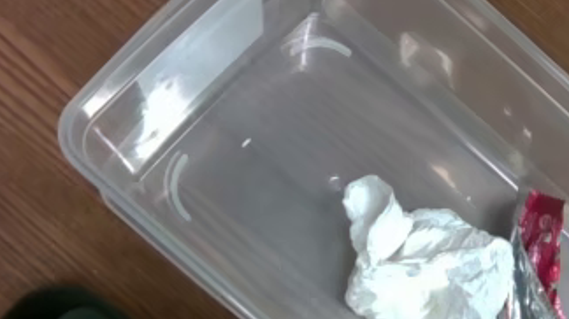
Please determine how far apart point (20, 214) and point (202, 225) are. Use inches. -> 3.8
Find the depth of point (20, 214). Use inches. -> 13.4
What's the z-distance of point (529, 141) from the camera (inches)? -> 12.9
